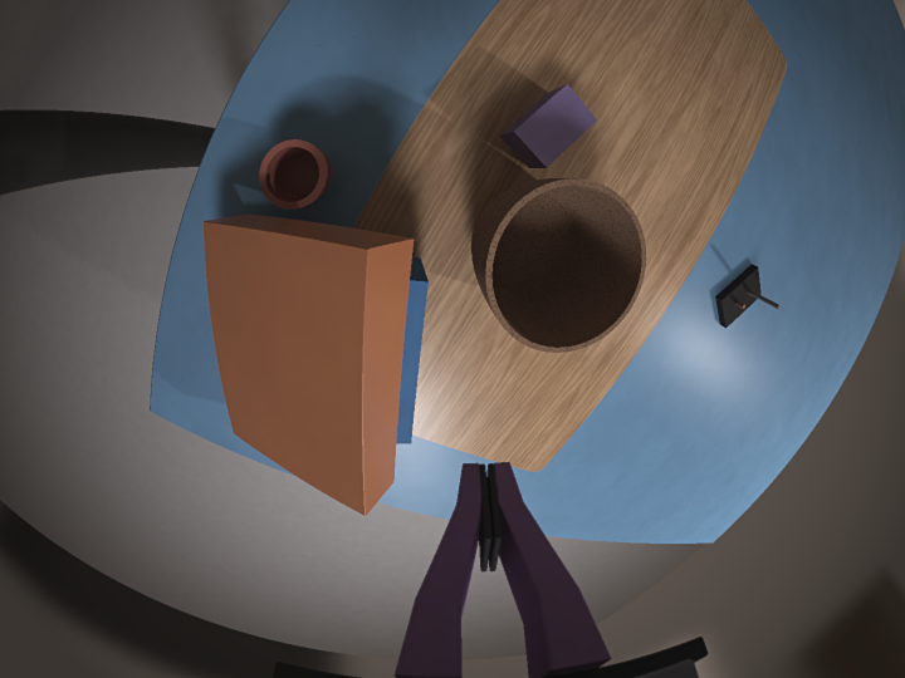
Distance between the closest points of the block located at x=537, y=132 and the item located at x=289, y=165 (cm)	10.7
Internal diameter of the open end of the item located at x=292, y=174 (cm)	3.2
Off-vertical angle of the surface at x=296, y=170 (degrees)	90
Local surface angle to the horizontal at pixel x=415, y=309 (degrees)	0
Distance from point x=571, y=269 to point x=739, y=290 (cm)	20.8
